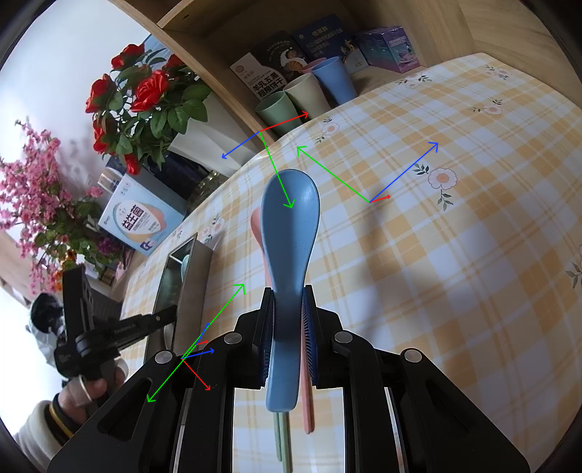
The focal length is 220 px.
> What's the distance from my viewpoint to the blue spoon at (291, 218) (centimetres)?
13.4
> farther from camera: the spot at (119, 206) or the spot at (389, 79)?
spot at (119, 206)
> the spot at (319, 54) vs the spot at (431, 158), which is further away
spot at (319, 54)
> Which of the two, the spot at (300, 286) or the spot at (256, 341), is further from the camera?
spot at (300, 286)
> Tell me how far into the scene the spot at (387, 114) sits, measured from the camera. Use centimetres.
27.6
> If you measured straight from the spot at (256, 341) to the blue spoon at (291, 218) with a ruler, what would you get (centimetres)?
7.7
